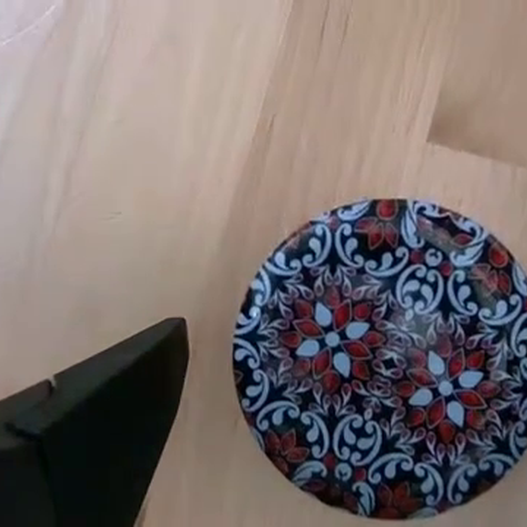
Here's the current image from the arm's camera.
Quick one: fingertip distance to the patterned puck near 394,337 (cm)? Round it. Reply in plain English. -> The distance from the fingertips to the patterned puck near 394,337 is 2 centimeters.
